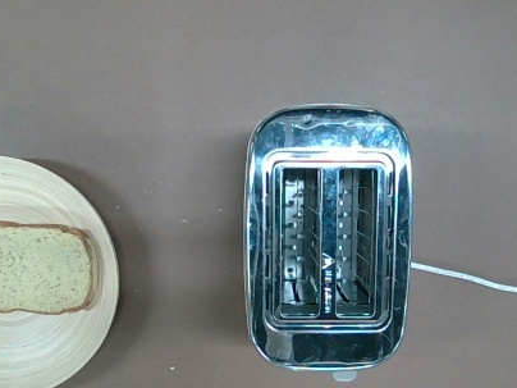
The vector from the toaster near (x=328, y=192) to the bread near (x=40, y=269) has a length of 14.7 inches.
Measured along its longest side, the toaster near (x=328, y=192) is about 9.8 inches.
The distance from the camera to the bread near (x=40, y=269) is 23.5 inches.
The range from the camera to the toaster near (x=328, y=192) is 17.9 inches.
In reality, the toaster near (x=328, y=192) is 6.1 inches wide.
